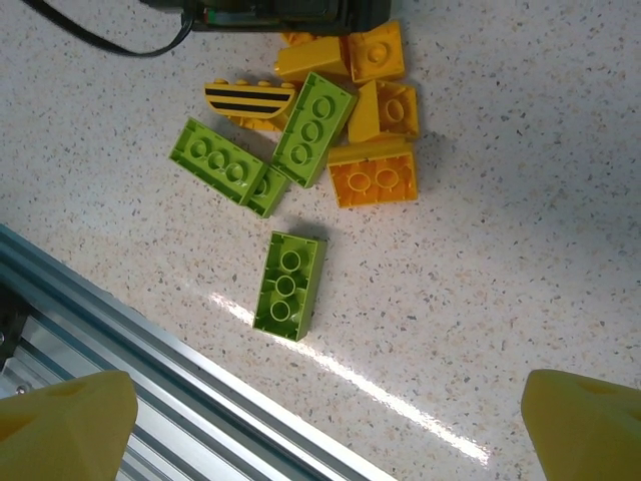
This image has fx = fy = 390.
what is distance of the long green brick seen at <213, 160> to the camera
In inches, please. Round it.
Around 10 inches.
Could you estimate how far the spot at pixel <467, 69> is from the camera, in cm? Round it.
Around 23 centimeters.
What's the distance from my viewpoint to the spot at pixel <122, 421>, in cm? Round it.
Around 9 centimeters.
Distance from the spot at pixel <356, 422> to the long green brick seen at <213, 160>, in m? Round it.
Around 0.19 meters.
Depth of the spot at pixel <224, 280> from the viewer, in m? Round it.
Around 0.28 meters.
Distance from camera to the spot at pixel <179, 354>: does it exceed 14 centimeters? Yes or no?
Yes.
